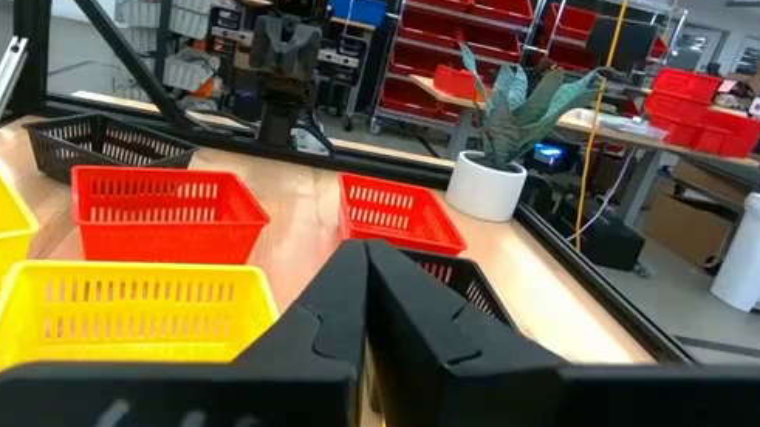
> If the gripper travels 20 centimeters the way it's pointing, do its fingertips pass the point level with the red basket @ (136,208)? Return a boolean.
false
> Are the fingertips left or right of the red basket @ (136,208) from this viewpoint?
right
